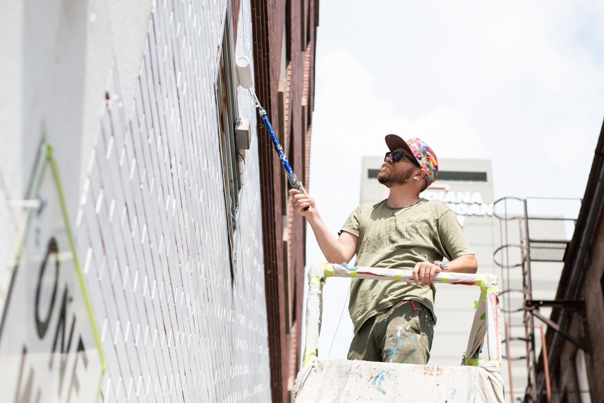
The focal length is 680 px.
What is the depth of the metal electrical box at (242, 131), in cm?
674.2
